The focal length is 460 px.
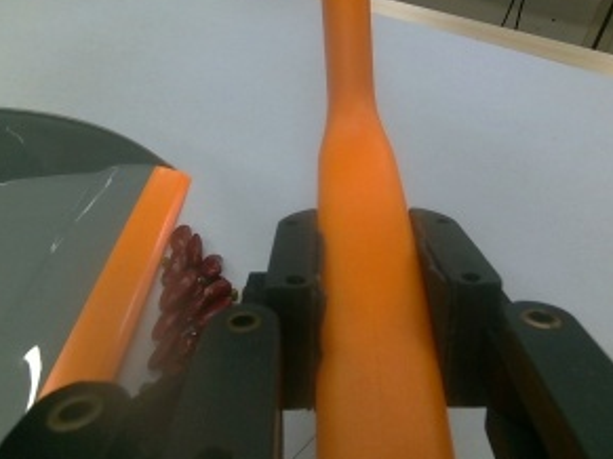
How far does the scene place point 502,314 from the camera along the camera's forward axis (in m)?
0.072

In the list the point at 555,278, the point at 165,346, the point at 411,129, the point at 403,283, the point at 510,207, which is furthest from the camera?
the point at 411,129

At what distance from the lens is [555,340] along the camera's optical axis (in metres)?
0.064

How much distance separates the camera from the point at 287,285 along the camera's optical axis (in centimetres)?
7.8

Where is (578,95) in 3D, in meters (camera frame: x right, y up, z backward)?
(0.176, 0.087, -0.287)

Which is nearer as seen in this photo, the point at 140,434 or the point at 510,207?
the point at 140,434

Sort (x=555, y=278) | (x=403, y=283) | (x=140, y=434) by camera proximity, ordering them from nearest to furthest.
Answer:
(x=140, y=434), (x=403, y=283), (x=555, y=278)

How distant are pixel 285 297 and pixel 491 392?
37 mm

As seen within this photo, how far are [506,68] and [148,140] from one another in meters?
0.243

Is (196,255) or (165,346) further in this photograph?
(196,255)

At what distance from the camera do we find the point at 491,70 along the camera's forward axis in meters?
0.310

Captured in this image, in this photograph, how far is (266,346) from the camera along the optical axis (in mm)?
66

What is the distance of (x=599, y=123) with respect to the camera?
0.867 ft

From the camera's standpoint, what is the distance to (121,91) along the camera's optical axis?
0.280 metres

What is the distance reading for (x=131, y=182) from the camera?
0.681 ft

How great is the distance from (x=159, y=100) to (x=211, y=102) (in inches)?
1.23

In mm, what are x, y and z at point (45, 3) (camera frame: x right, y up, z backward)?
(-218, 189, -382)

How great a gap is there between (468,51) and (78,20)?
30.1cm

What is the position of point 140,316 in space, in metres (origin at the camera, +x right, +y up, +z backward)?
(-0.059, -0.031, -0.165)

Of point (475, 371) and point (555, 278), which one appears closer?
point (475, 371)

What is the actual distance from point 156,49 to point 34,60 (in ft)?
0.259

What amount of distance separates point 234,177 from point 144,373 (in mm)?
108

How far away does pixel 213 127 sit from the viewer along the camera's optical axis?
0.833 feet
